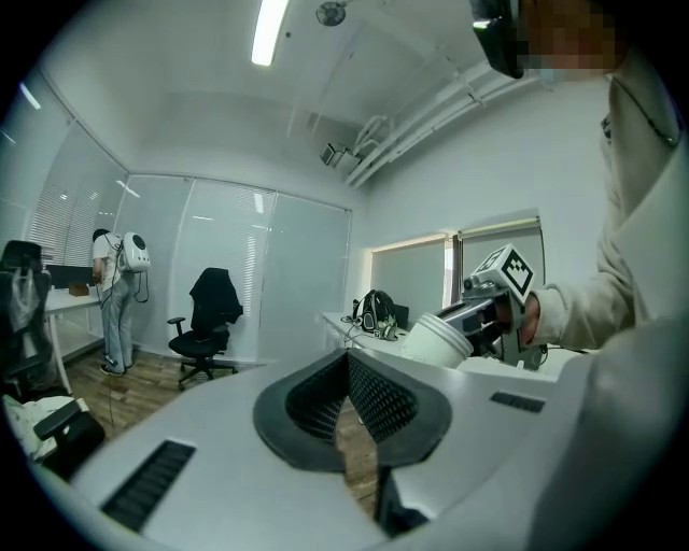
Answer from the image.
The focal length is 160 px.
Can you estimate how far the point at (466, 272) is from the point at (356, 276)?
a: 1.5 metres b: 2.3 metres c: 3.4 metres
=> a
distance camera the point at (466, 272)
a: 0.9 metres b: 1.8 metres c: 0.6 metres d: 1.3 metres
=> d
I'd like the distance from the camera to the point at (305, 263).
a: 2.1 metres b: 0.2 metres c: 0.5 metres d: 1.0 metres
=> a
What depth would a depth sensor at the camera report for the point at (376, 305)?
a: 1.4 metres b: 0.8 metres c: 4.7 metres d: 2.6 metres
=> a
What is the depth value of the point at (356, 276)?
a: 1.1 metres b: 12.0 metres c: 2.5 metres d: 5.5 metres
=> c
